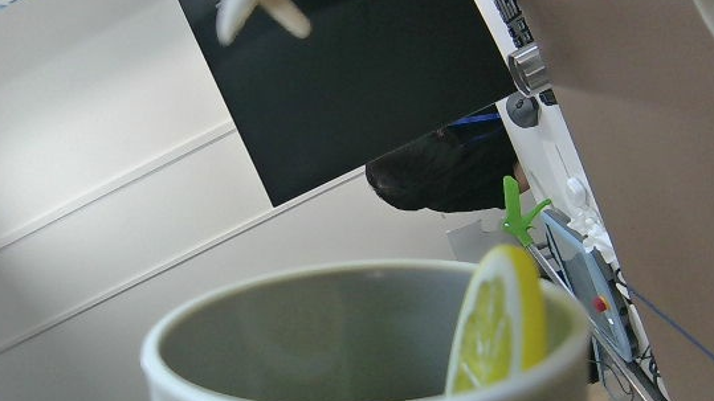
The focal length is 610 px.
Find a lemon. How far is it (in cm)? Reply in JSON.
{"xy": [500, 322], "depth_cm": 11.9}
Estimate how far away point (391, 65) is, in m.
0.749
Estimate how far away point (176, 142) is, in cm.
258.5
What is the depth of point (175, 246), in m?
2.683
